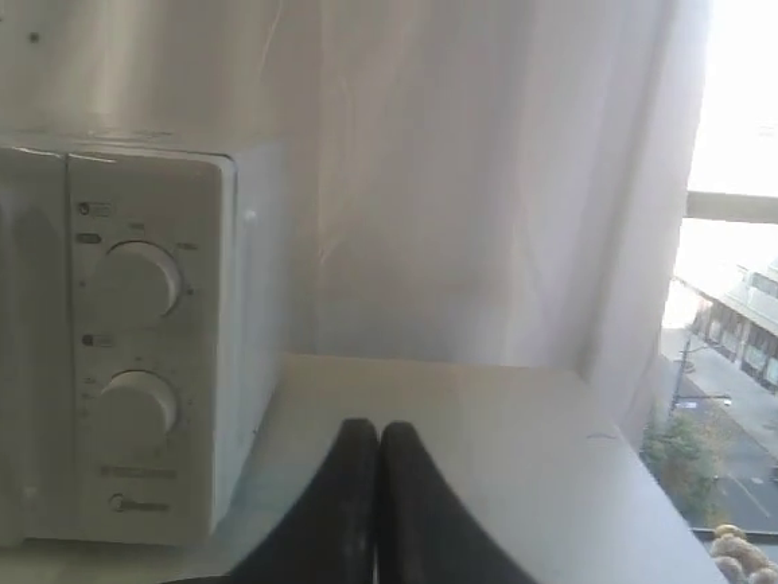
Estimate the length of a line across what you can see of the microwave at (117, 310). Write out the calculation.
Physical span ≈ 22.3 cm
Edge pixels: (117, 146), (117, 541)
Apparent span = 541 − 146 = 395 px
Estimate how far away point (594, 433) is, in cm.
57.2
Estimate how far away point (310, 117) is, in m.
0.681
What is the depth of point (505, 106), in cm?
68.1
